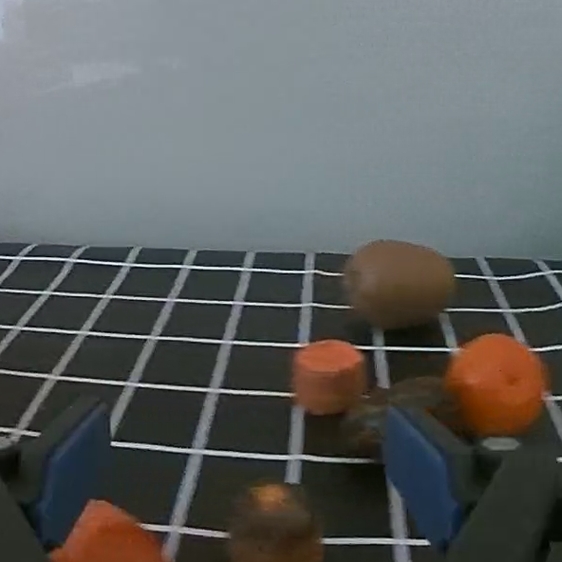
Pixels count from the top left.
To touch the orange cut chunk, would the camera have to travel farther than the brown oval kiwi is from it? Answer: no
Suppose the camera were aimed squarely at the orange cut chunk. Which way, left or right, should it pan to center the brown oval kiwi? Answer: right
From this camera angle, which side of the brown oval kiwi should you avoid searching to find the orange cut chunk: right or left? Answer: right
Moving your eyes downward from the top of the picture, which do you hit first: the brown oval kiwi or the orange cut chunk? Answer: the brown oval kiwi
